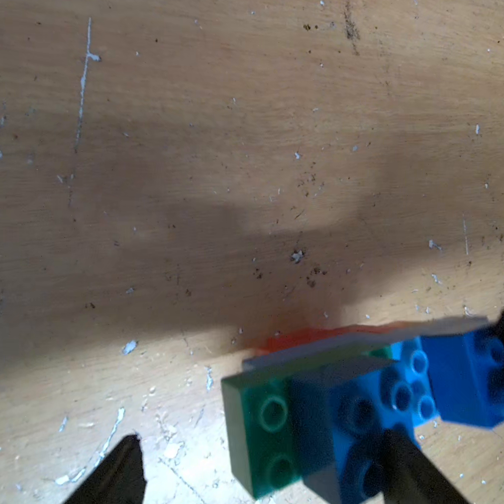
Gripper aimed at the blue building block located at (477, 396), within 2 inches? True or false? False
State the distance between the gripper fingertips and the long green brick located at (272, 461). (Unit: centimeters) 0.7 centimeters
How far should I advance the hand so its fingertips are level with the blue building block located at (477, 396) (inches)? 0.9 inches
